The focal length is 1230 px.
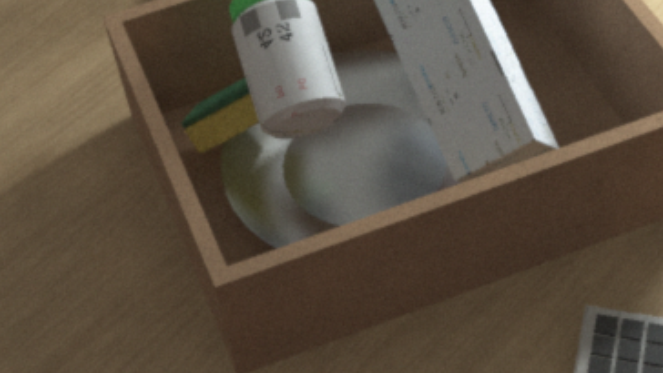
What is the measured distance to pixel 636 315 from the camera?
931 millimetres

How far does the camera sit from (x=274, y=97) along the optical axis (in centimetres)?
93.3

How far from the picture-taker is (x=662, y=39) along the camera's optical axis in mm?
965

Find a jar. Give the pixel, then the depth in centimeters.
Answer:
(286, 59), 93.5 centimeters

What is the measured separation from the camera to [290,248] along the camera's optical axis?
2.826 feet

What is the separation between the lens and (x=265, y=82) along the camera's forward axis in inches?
36.97

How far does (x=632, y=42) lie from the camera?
1.003 m

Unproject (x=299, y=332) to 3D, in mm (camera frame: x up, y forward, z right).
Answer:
(-110, 924, -24)

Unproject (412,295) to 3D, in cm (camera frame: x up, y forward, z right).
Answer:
(-8.4, 94.7, 6.2)

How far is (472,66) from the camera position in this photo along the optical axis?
0.951m

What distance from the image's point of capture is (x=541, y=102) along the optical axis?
1090mm
